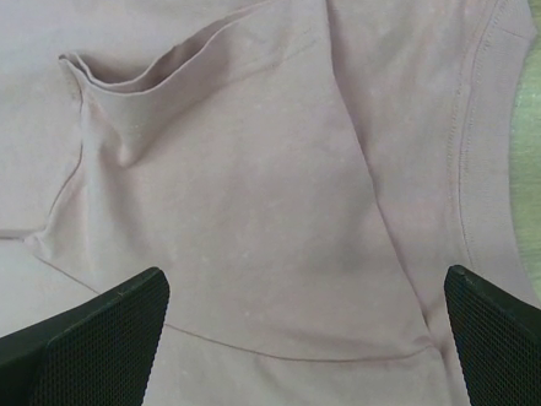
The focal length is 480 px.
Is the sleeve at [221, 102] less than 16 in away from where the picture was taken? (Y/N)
Y

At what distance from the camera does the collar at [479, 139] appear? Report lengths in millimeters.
217 mm

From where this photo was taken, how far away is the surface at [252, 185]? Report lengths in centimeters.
25.1 cm

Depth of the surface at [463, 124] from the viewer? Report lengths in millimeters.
219 mm

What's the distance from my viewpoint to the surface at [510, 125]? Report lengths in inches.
8.4 in

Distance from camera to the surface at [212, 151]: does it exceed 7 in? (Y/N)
Y

